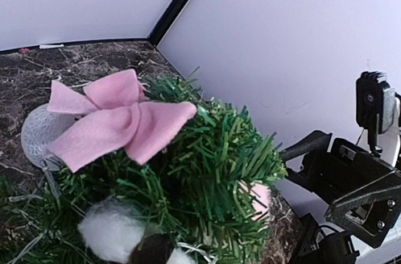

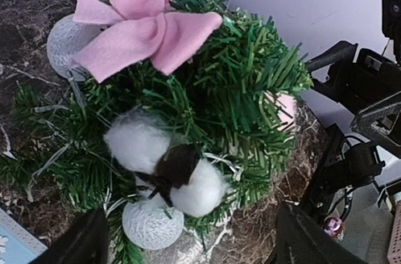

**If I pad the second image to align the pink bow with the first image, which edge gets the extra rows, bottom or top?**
Top

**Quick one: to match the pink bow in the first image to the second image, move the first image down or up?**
Up

